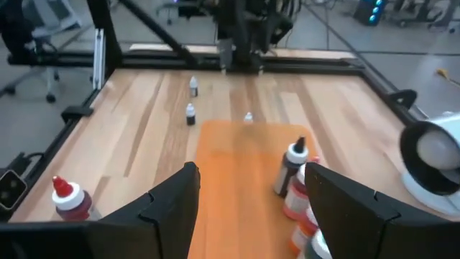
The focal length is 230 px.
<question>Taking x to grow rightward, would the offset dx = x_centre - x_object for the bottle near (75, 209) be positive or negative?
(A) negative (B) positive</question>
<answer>B</answer>
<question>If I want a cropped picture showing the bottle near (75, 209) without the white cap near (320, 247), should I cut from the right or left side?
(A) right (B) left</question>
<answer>A</answer>
